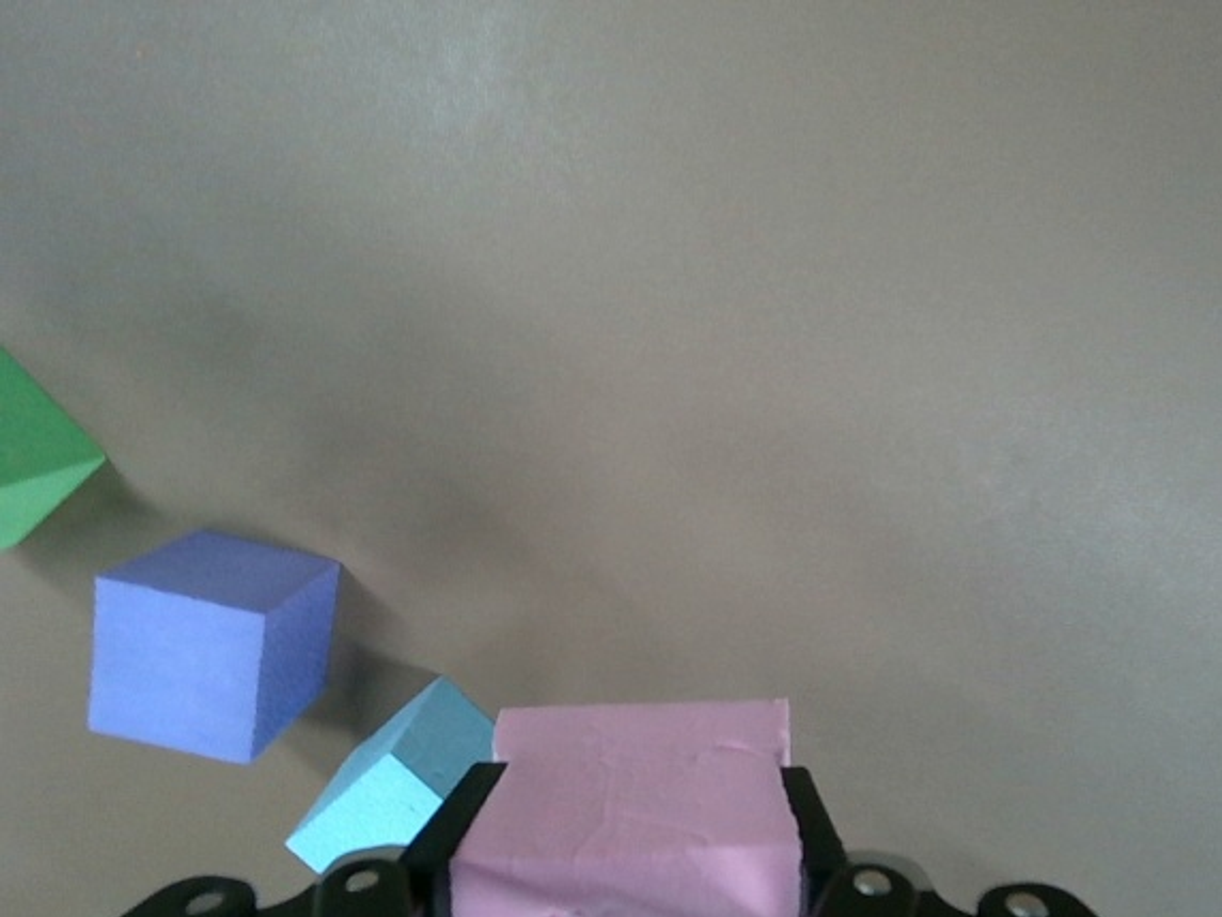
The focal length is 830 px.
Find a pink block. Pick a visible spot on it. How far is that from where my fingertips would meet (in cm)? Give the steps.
Where the fingertips would meet: at (638, 835), depth ≈ 16.4 cm
Pink block: at (629, 864), depth ≈ 12.6 cm
Ahead = object depth − fingertip depth = 12.6 − 16.4 = -3.8 cm
Right of the fingertips ≈ 0.1 cm
Down from the fingertips ≈ -1.0 cm
Total distance = √(ahead² + right² + down²) = √((-3.8)² + 0.1² + (-1.0)²) = 3.9 cm
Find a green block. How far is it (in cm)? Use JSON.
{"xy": [50, 454], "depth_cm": 30.7}
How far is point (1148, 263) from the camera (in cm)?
29.9
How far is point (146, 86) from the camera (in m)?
0.29
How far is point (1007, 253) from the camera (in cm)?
30.0
